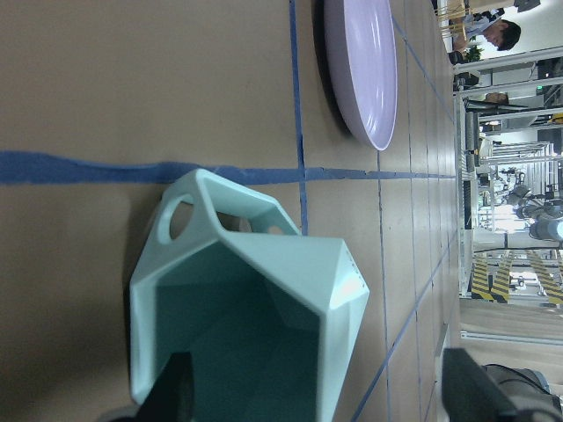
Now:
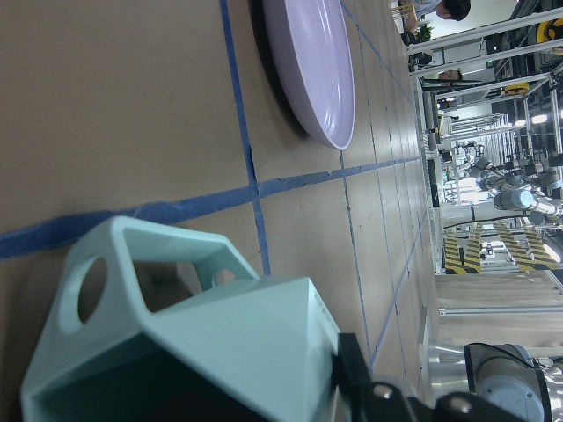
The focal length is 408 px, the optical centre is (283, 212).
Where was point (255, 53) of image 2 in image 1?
[313, 56]
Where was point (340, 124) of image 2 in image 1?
[381, 128]
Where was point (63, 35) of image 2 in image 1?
[181, 28]
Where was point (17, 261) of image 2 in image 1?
[140, 186]
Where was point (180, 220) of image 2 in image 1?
[245, 184]
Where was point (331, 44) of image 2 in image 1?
[379, 55]
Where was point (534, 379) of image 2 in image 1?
[549, 405]
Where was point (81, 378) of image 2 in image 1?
[177, 275]
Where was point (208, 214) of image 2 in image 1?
[265, 184]
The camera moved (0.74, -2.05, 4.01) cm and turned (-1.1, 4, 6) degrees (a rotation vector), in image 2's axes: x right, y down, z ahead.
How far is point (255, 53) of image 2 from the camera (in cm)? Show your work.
Match in image 1: (313, 56)
Lens distortion: small
With the camera's turn undone = (313, 56) rotated by (1.1, -4, -6) degrees = (268, 46)
Disparity in x = 268 - 255 = 13 px
Pixels from centre = 268 - 283 = -15 px
Depth = (focal length × move right - pixels from centre × move ahead) / disparity = (408 × 0.74 - (-15) × 4.01) / 13 = (301.92 - (-60.15)) / 13 = 362.07 / 13 = 27.9 cm
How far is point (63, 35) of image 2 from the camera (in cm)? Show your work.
Match in image 1: (181, 28)
Lens distortion: small
With the camera's turn undone = (181, 28) rotated by (1.1, -4, -6) degrees = (129, 28)
Disparity in x = 129 - 63 = 66 px
Pixels from centre = 129 - 283 = -154 px
Depth = (focal length × move right - pixels from centre × move ahead) / disparity = (408 × 0.74 - (-154) × 4.01) / 66 = (301.92 - (-617.54)) / 66 = 919.46 / 66 = 13.9 cm
